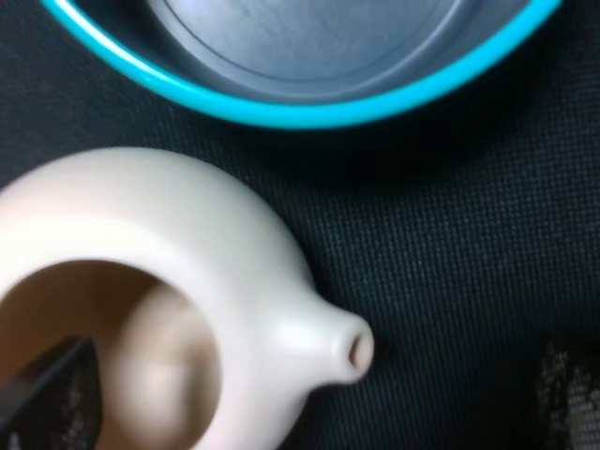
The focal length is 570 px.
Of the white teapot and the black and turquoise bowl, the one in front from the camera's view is the white teapot.
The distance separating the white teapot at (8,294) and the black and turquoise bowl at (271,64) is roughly 9.1 cm.
